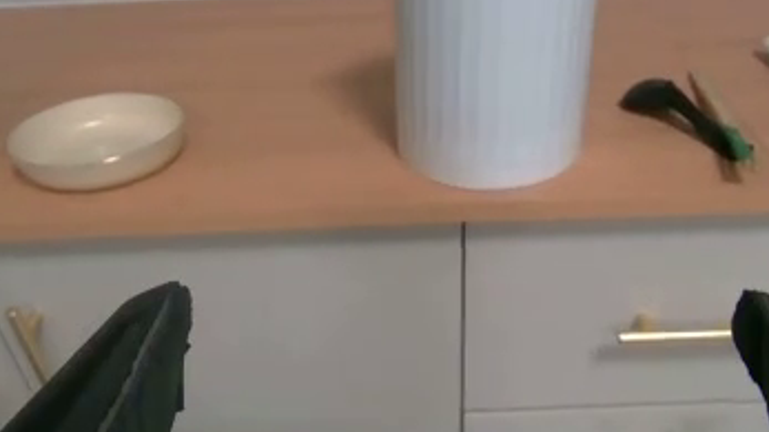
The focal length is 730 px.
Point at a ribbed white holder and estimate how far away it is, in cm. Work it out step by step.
Pixel: (495, 52)
Opposite edges: (397, 59), (588, 59)
Apparent size = 588 - 397 = 191 px
Actual size ≈ 12.0 cm
Depth = focal length × actual size / apparent size = 730 × 12.0 / 191 = 45.9 cm
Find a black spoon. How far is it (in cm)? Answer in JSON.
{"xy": [650, 96], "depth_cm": 56.1}
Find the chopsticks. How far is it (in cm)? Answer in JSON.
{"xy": [712, 114], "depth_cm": 55.6}
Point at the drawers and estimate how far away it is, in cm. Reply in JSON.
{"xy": [683, 417], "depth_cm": 63.2}
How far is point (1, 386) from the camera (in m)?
0.60
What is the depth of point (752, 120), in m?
0.56
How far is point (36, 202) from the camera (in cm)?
49.4
